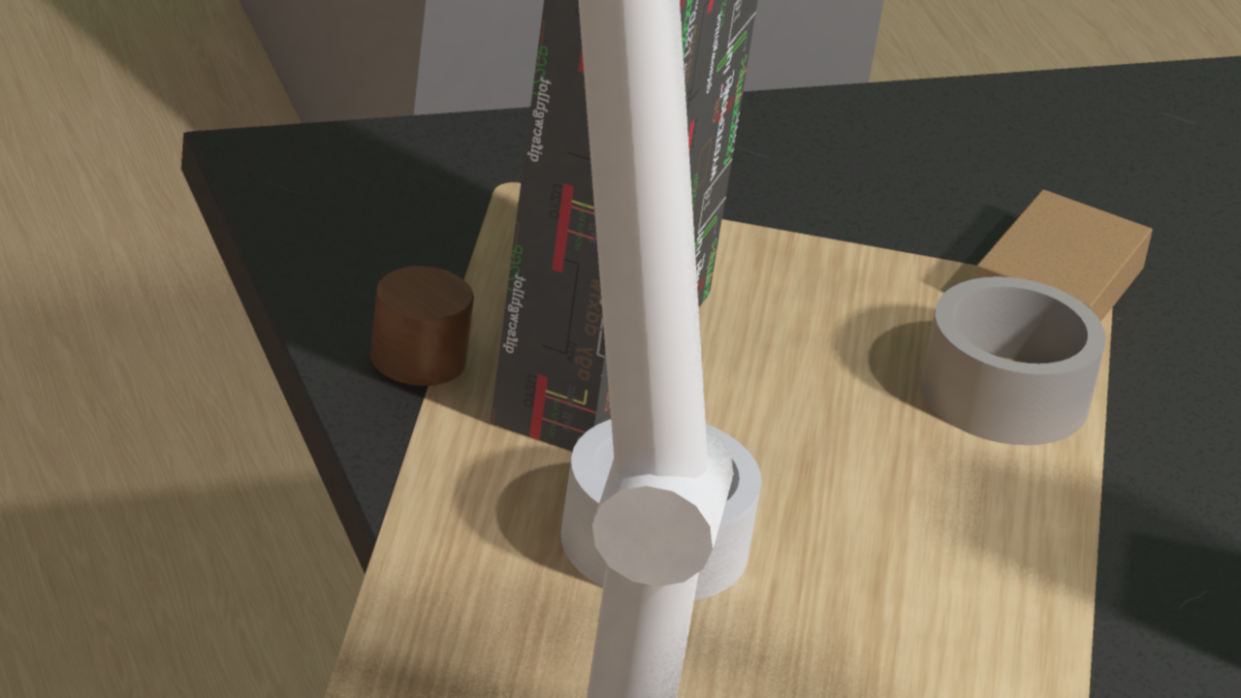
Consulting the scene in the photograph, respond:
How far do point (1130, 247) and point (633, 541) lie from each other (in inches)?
25.34

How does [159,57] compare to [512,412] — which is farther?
[159,57]

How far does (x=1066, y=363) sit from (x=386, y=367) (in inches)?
14.69

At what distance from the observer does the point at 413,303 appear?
6.667 feet

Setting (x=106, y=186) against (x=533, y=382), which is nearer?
(x=533, y=382)

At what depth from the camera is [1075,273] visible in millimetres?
2171

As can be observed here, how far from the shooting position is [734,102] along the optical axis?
2073mm

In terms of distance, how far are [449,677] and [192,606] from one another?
3.614 ft

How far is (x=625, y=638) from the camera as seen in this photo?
5.546 feet

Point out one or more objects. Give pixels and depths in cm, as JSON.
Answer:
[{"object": "cylinder", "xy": [422, 326], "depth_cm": 202.4}]

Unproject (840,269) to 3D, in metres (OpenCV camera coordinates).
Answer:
(0.129, -0.047, 2.199)

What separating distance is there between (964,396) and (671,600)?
430 millimetres

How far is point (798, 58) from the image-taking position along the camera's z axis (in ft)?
10.782

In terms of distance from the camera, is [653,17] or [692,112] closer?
[653,17]

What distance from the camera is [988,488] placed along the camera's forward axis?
2.034 meters

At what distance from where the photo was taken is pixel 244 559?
9.755ft

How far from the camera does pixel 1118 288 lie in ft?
7.204

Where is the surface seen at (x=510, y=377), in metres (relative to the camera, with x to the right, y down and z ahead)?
(-0.059, 0.015, 2.004)
